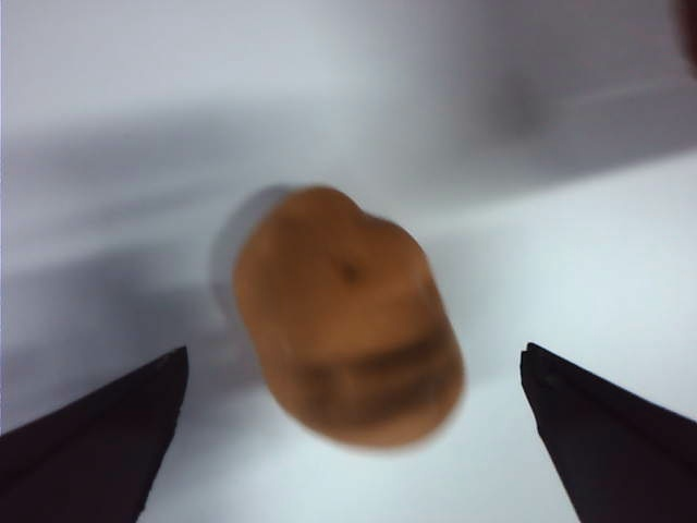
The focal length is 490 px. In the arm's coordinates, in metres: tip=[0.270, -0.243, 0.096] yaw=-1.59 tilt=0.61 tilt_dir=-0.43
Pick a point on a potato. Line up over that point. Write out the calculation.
Potato: at (345, 314)
Where the gripper would land: (333, 361)
Gap right in the picture ≈ 0.004 m
Gap up in the picture ≈ 0.016 m
Picture right, in the arm's axes = (cos(yaw), sin(yaw)) = (cos(-1.59), sin(-1.59)) = (-0.019, -1.000)
Picture up, in the arm's axes = (-sin(yaw), cos(yaw)) = (1.000, -0.019)
Move = gap right · picture right + gap up · picture up = 0.004 · (-0.019, -1.000) + 0.016 · (1.000, -0.019) = (0.016, -0.004) m
Goal = tip + move = (0.270, -0.243) + (0.016, -0.004) = (0.286, -0.247) m
Length of the move = √(0.016² + (-0.004)²) = 0.016 m
Lined up already (within 0.02 m)? 0.016 < 0.02, so yes
